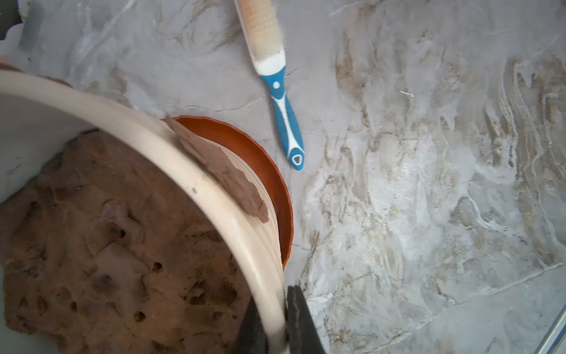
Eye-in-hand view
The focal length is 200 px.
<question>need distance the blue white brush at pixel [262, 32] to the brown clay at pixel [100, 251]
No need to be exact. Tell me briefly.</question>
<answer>It's about 8 in.</answer>
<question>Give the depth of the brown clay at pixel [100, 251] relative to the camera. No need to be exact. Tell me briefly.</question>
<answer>It's about 5 in away.</answer>
